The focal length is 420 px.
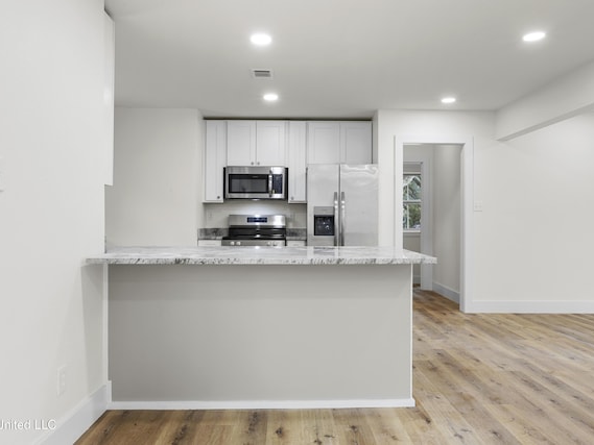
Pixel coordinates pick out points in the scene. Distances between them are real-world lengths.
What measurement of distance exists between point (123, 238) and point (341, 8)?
11.8ft

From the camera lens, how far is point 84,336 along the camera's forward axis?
2.14m

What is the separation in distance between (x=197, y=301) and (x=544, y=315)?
4288mm

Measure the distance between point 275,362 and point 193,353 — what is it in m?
0.47

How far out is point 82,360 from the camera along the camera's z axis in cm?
213

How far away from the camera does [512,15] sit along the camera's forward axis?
2.63 m

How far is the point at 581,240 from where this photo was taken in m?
5.02

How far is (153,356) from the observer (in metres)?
2.42

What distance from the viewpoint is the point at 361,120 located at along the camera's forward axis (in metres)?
5.33

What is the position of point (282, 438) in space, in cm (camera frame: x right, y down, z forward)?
(-7, 106, 207)

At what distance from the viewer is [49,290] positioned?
5.91ft

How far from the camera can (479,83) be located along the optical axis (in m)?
3.97

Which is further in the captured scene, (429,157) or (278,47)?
(429,157)

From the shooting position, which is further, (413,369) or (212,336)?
(413,369)

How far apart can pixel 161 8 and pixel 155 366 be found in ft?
7.02

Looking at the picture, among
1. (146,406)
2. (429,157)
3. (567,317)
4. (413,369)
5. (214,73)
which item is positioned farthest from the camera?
(429,157)

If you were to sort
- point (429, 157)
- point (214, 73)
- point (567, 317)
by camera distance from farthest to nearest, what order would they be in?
point (429, 157) → point (567, 317) → point (214, 73)

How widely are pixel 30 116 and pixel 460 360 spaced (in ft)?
10.5

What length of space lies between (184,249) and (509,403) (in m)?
2.19

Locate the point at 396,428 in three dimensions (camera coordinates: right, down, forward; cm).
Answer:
(51, 107, 217)

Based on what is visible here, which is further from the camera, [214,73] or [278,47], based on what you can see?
[214,73]

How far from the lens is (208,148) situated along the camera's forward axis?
521cm

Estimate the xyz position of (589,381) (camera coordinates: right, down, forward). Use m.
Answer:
(1.98, 1.08, 2.84)
